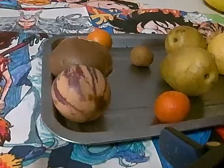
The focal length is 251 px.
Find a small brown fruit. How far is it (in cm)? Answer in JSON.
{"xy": [140, 55], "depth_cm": 30.6}
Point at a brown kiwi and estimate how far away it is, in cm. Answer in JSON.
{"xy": [80, 56], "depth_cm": 24.5}
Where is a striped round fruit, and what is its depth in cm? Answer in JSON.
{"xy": [80, 93], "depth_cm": 19.7}
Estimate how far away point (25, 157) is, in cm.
18.7
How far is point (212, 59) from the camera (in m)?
0.235
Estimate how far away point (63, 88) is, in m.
0.202
